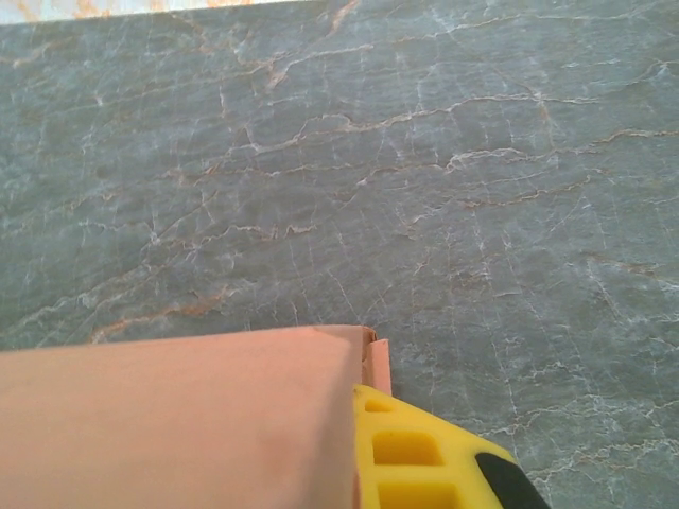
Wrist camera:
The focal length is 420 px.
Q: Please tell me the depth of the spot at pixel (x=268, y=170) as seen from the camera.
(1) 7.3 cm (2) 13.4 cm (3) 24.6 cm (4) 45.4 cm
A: 3
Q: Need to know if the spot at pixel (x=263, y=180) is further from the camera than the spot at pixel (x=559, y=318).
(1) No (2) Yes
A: 2
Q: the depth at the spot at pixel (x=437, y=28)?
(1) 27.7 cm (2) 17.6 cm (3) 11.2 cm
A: 1
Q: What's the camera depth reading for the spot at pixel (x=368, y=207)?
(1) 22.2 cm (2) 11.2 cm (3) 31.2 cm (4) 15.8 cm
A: 1
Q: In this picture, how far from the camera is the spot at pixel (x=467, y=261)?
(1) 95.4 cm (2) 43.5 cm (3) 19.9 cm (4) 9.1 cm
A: 3
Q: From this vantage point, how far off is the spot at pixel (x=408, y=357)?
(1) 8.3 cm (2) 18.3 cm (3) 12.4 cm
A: 2
